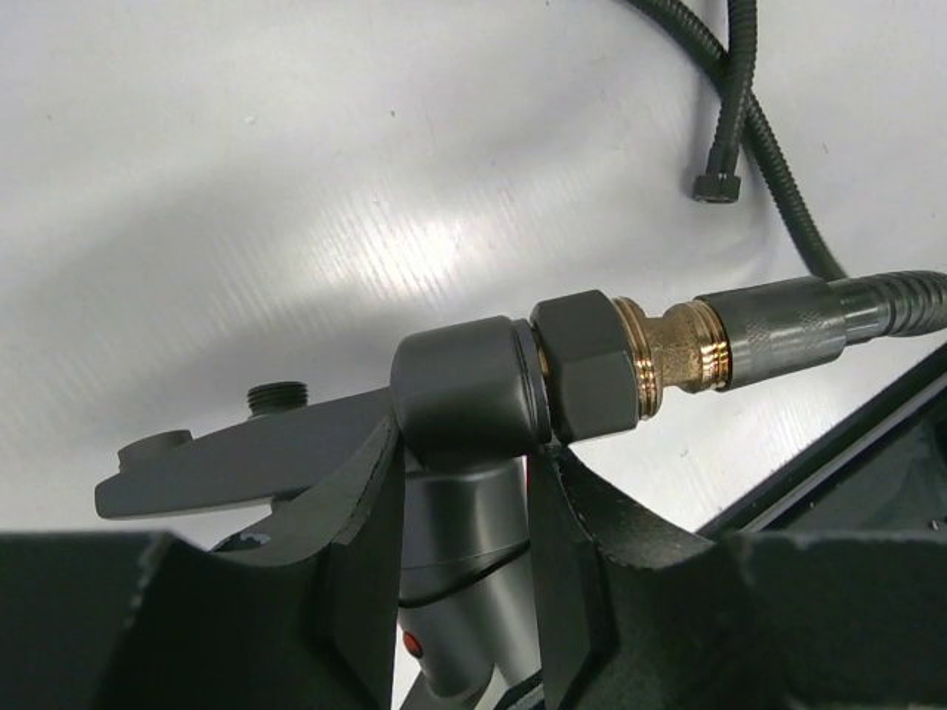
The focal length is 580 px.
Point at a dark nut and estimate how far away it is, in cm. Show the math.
Pixel: (589, 383)
Opposite edges: (573, 294), (602, 435)
Size in pixels = sqrt((602 - 573)**2 + (435 - 294)**2) = 144 px
Real size ~ 3.1 cm
Distance = focal length * real size / size in pixels = 580 * 3.1 / 144 = 12.5 cm
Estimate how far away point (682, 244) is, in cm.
32.5
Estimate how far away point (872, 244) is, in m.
0.375
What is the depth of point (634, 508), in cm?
9.1
